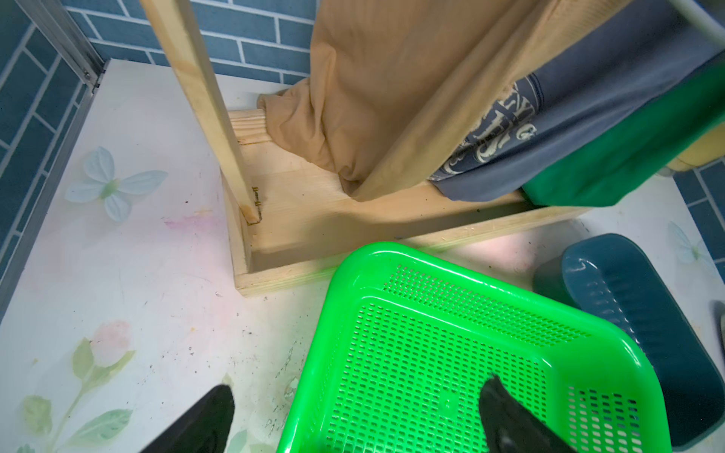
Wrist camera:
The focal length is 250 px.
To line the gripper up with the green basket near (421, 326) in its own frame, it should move 4 inches to the right and 6 inches down.
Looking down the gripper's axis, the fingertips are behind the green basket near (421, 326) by 8 inches.
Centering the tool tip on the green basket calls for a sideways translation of 4 inches to the right.
